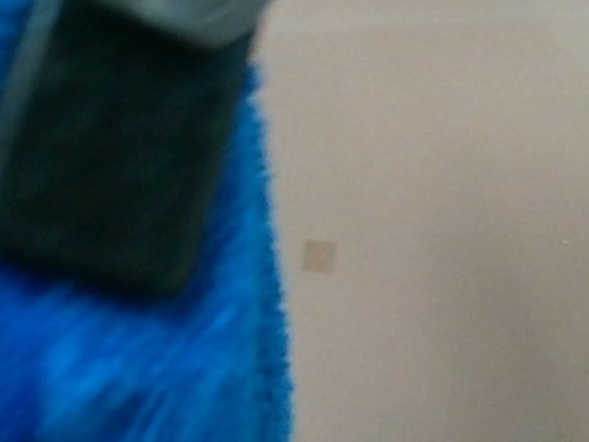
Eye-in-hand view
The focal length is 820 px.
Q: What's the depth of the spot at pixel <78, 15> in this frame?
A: 96 mm
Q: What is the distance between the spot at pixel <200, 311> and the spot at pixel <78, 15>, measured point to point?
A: 41 mm
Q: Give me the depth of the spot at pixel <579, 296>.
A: 614 mm
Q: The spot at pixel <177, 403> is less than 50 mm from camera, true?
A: no
